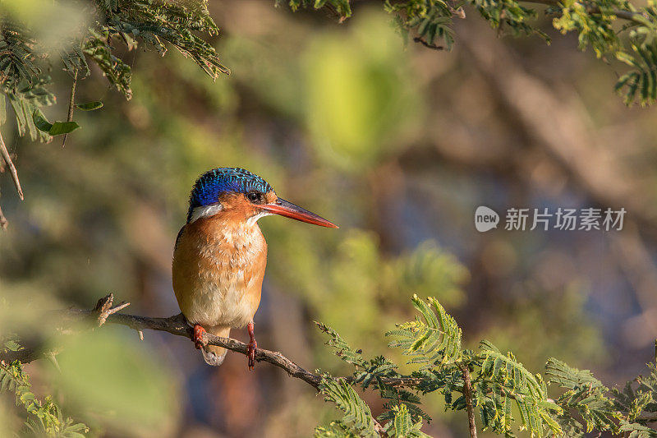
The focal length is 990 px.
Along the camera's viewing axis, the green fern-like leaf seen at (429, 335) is 0.383 m out.
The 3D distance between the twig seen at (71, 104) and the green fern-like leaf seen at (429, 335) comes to 0.172 m.
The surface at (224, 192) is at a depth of 0.478 m.
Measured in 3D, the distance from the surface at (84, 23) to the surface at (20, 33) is 0.026 m.
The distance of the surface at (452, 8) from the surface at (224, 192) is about 0.138 m.
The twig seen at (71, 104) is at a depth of 0.403 m.
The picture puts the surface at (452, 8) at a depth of 0.448 m.
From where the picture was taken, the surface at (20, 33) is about 0.391 m away.
